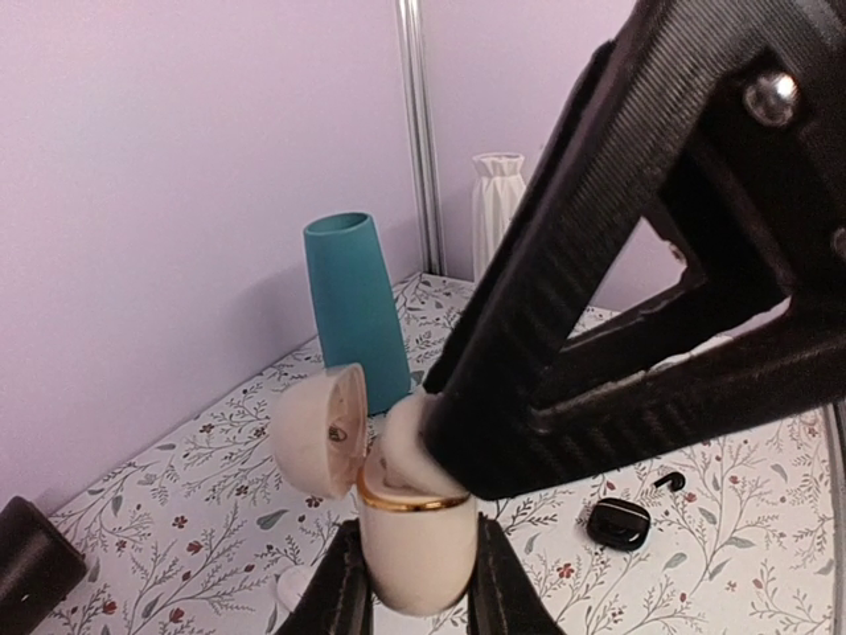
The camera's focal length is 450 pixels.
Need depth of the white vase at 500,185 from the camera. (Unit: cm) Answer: 56
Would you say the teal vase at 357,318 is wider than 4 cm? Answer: yes
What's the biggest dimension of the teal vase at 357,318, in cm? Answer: 22
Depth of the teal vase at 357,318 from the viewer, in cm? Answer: 45
